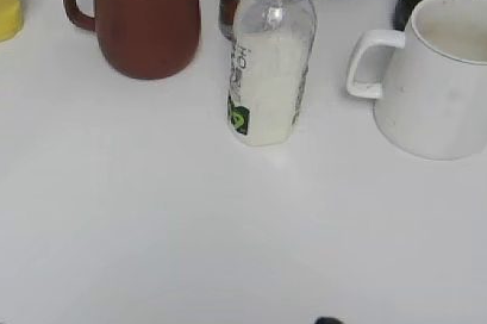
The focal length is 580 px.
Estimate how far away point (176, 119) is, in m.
0.469
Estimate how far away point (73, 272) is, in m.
0.392
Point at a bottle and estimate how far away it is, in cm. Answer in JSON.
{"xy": [276, 23], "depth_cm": 38.0}
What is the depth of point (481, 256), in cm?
38.8
